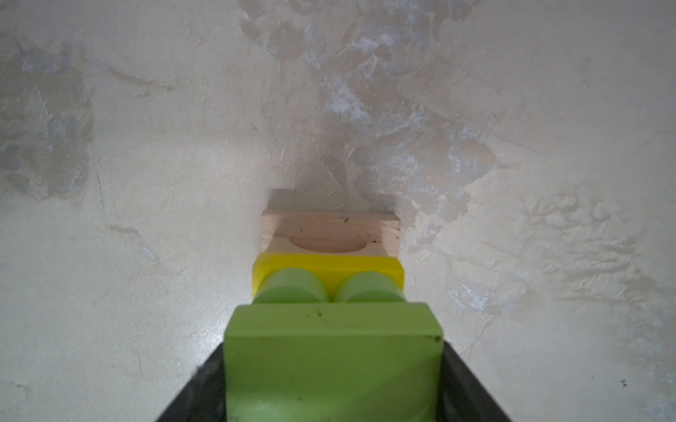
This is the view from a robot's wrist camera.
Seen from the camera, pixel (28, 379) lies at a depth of eight inches.
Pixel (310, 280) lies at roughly four inches from the camera.
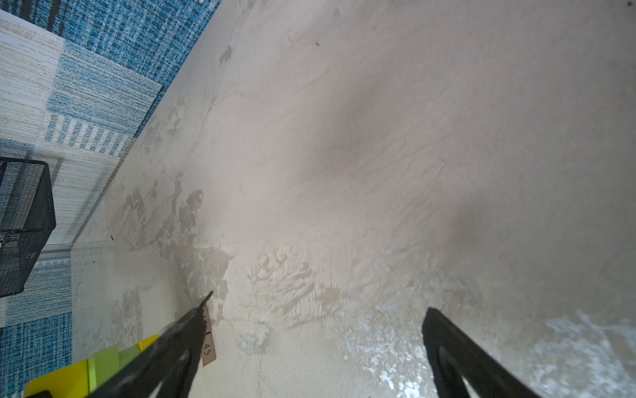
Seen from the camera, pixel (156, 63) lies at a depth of thirteen inches.
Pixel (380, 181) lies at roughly six inches from the camera.
